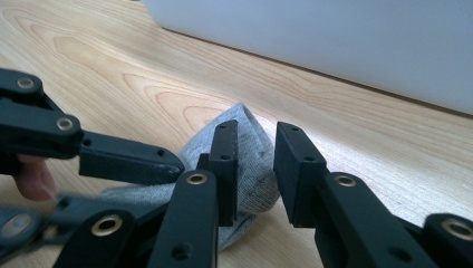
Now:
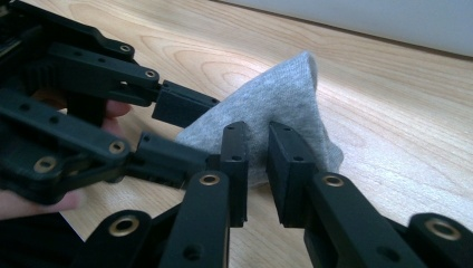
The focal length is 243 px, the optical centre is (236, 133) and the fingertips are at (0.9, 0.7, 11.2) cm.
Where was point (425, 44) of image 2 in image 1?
[423, 98]
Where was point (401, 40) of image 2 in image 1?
[397, 93]
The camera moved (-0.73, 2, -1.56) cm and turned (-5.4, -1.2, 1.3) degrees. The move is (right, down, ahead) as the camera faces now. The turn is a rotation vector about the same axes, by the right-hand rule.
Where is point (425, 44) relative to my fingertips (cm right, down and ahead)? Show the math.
Match in image 1: (423, 98)
Lens distortion: small
Without the rotation = (423, 98) rotated by (5.4, 1.2, -1.3) degrees = (434, 69)
Parallax in y = 69 - 44 = 25 px
Pixels from centre = 69 - 133 = -64 px
Depth = (focal length × move down - pixels from centre × move ahead) / parallax = (243 × 2 - (-64) × (-1.56)) / 25 = (486 - 99.84) / 25 = 386.16 / 25 = 15.4 cm
Right of the camera = (x - centre x) × depth / focal length = (425 - 236) × 15.4 / 243 = 12.0 cm
Down from the camera = (y - centre y) × depth / focal length = (44 - 133) × 15.4 / 243 = -5.6 cm
Offset = (right, down, depth) - fingertips = (12.0, -5.6, 15.4) - (0.9, 0.7, 11.2) = (11.1, -6.3, 4.2) cm
Between the fingers? no
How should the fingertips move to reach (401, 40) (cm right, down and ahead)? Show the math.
Match in image 1: (397, 93)
Lens distortion: small
Without the rotation = (397, 93) rotated by (5.4, 1.2, -1.3) degrees = (407, 64)
Parallax in y = 64 - 40 = 24 px
Pixels from centre = 64 - 133 = -69 px
Depth = (focal length × move down - pixels from centre × move ahead) / parallax = (243 × 2 - (-69) × (-1.56)) / 24 = (486 - 107.64) / 24 = 378.36 / 24 = 15.8 cm
Right of the camera = (x - centre x) × depth / focal length = (401 - 236) × 15.8 / 243 = 10.7 cm
Down from the camera = (y - centre y) × depth / focal length = (40 - 133) × 15.8 / 243 = -6.0 cm
Offset = (right, down, depth) - fingertips = (10.7, -6.0, 15.8) - (0.9, 0.7, 11.2) = (9.8, -6.7, 4.6) cm
Between the fingers? no
